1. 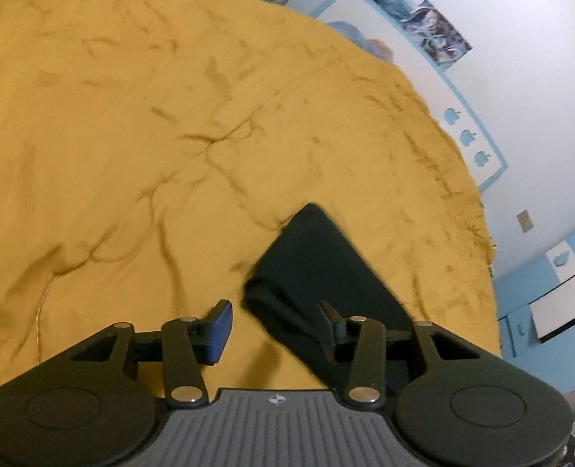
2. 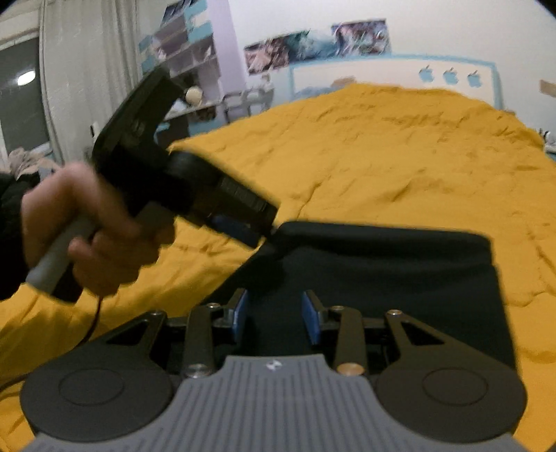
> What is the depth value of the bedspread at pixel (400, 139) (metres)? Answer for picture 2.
0.705 metres
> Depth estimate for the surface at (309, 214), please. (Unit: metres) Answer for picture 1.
0.316 metres
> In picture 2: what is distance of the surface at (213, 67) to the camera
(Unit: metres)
2.004 metres
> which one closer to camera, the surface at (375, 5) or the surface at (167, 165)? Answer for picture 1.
the surface at (167, 165)
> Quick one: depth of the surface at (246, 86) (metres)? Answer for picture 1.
0.414 metres
